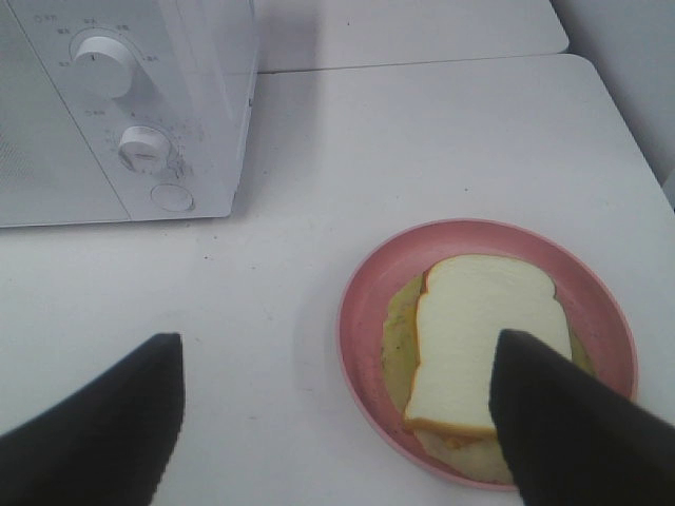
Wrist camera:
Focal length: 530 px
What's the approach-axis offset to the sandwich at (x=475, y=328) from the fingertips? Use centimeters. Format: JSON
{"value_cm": 20.8}
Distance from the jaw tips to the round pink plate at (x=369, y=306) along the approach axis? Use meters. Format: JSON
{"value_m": 0.271}
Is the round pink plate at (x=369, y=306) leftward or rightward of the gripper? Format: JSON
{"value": "right"}
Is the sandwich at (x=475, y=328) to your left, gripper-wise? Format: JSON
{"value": false}
